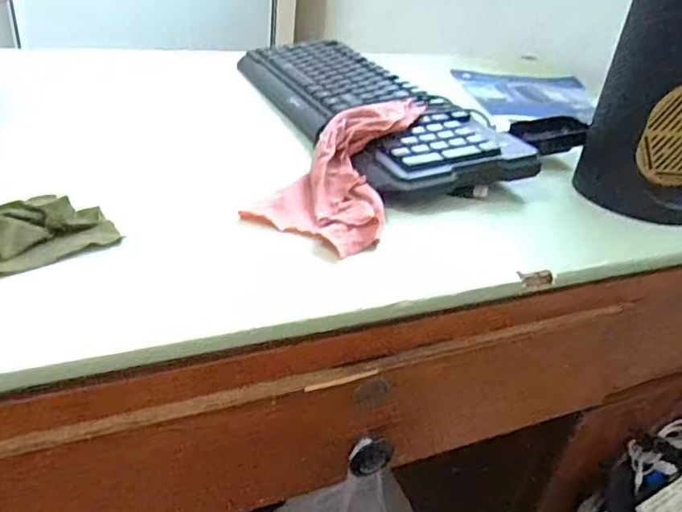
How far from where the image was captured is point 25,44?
158.5 centimetres

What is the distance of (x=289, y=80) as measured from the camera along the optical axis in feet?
2.226

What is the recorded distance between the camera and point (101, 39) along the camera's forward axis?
5.560ft

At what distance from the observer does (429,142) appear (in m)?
0.509

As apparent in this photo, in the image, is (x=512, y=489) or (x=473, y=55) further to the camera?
(x=473, y=55)

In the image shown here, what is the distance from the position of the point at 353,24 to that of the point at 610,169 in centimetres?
126.9

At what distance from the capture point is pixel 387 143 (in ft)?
1.670

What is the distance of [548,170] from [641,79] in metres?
0.126

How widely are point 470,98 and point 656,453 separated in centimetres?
48.4

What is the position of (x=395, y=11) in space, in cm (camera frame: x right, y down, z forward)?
(14.0, -62.8, 147.9)

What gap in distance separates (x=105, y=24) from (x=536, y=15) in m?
1.216

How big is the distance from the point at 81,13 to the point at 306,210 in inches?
60.98

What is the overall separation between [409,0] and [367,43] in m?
0.190

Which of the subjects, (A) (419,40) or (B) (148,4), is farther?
(B) (148,4)

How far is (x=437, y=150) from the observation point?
49.5cm

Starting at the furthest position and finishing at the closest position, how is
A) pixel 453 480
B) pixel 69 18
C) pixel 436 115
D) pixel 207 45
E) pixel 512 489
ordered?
pixel 207 45, pixel 69 18, pixel 453 480, pixel 512 489, pixel 436 115

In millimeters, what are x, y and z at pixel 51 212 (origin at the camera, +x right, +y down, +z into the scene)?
(-189, -29, 375)

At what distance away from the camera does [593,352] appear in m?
0.560

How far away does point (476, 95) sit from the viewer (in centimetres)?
79.9

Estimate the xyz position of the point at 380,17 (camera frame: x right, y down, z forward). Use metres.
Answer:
(0.106, -0.633, 1.525)

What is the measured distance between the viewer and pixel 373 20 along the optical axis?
61.07 inches

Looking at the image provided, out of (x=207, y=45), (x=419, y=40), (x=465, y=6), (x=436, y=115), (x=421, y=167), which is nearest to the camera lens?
(x=421, y=167)

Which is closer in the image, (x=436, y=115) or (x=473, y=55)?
(x=436, y=115)
